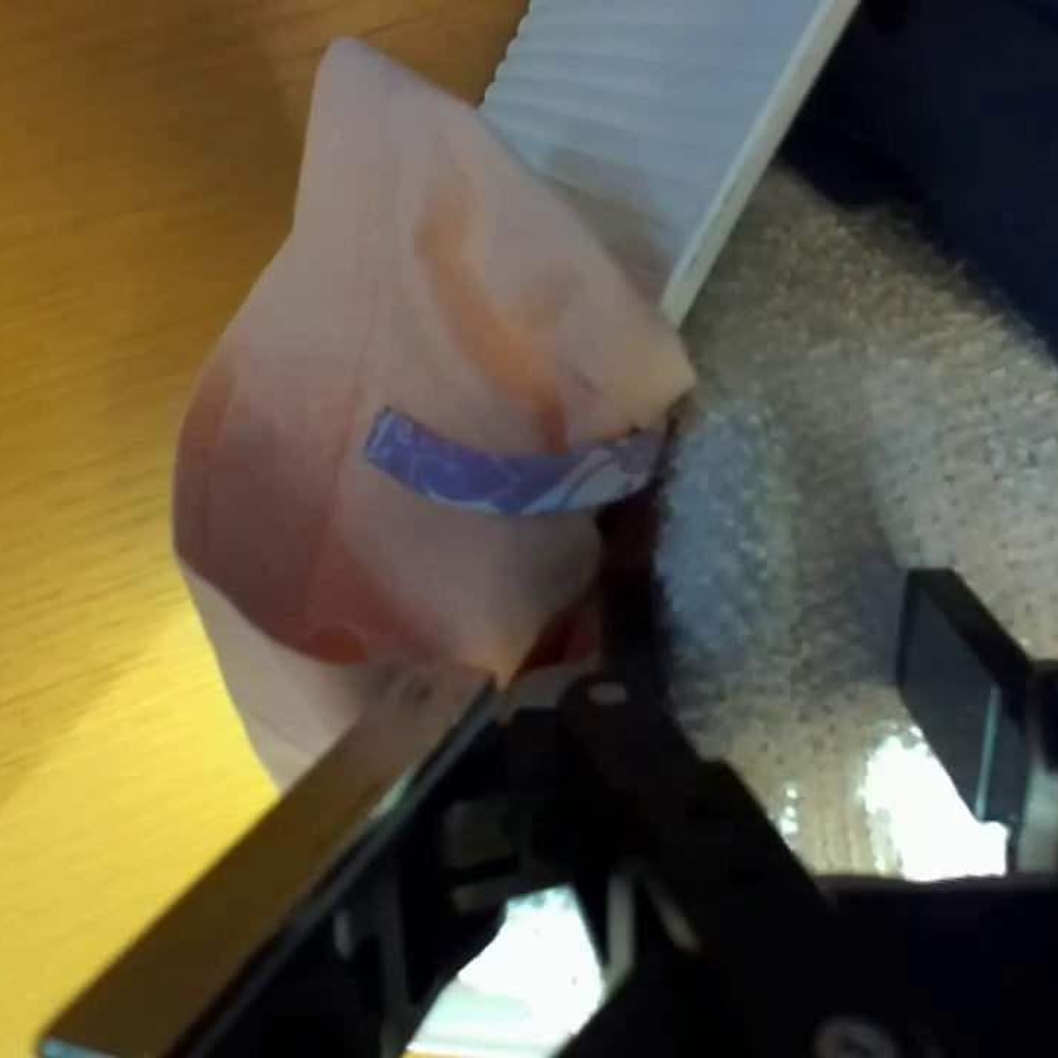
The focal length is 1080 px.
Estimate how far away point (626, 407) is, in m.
0.154
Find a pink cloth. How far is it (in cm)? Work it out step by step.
Pixel: (443, 306)
Endpoints: (250, 733), (530, 177)
Size in the image = sqrt((530 - 250)^2 + (733 - 177)^2) = 623 px
Physical size: about 9.0 cm
Depth = focal length * physical size / size in the image = 1080 * 9.0 / 623 = 15.6 cm
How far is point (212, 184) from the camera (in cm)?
27.4
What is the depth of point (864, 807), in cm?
17.2
